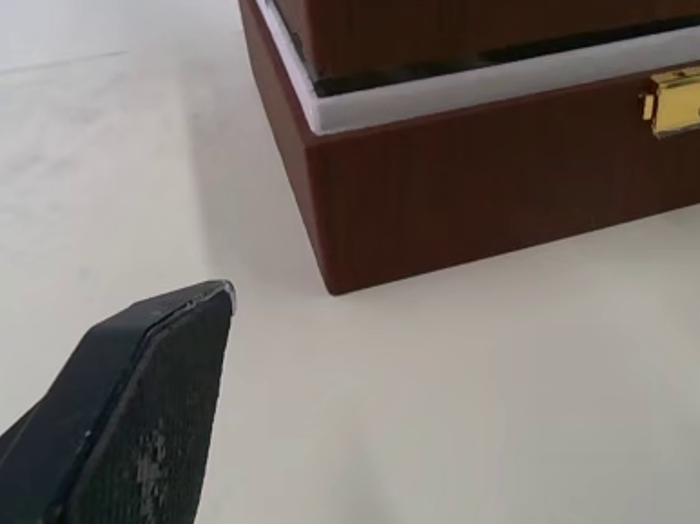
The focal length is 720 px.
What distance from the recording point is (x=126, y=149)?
292 millimetres

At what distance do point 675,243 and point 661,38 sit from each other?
0.199 ft

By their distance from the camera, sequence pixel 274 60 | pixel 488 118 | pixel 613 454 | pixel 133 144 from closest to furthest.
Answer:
pixel 613 454 → pixel 488 118 → pixel 274 60 → pixel 133 144

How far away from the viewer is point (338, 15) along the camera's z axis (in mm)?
162

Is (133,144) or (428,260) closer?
(428,260)

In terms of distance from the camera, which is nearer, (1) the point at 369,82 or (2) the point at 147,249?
(1) the point at 369,82

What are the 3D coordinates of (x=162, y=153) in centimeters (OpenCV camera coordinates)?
(-7.3, -4.3, 28.5)

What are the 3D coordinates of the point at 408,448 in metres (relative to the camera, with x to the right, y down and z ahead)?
(0.013, 0.042, 0.162)

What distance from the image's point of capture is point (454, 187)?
0.194m

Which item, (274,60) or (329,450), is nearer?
(329,450)

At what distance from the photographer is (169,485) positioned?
80 millimetres

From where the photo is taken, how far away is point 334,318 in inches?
7.88

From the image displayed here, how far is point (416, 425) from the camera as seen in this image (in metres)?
0.167

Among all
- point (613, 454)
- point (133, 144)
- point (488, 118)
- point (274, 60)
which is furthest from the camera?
point (133, 144)

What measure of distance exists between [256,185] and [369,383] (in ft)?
0.345

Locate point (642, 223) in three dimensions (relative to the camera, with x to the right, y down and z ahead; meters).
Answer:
(0.092, -0.012, 0.216)

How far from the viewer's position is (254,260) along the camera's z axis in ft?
0.740

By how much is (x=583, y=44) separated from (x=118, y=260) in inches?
6.08

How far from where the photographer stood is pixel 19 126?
321 millimetres

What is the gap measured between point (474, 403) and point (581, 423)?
0.025 metres

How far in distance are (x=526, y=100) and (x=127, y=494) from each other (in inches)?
5.80

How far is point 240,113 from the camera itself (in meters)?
0.306

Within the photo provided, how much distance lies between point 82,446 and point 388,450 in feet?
0.354
